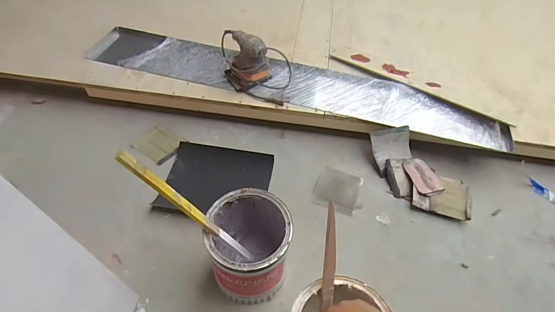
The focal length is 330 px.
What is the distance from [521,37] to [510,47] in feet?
0.335

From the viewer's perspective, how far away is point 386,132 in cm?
90.9

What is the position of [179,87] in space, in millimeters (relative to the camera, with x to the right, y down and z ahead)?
(-290, -204, 970)

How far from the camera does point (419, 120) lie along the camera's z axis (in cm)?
94.0

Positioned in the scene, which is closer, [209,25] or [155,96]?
[155,96]

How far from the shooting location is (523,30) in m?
1.270

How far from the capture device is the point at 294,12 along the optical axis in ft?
4.197

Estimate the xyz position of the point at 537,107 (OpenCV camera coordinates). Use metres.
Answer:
(0.794, -0.149, 0.999)

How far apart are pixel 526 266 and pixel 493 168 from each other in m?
0.274

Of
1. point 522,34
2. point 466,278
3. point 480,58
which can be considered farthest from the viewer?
point 522,34

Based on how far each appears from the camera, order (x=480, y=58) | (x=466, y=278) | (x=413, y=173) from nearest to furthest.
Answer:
(x=466, y=278)
(x=413, y=173)
(x=480, y=58)

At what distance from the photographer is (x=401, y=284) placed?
73.8cm

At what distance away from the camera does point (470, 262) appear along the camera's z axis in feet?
2.536

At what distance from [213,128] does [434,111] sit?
0.657m

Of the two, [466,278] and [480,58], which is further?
[480,58]

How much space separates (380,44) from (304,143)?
488mm

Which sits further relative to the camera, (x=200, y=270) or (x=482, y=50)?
(x=482, y=50)

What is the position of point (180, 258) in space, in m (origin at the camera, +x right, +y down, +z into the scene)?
(-0.227, 0.241, 0.767)

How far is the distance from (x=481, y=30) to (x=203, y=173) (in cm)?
118.4

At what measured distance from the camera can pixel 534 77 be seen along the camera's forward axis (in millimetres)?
1085

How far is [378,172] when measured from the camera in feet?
3.017

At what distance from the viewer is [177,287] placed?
0.730 m

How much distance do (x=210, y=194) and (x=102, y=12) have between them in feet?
3.126
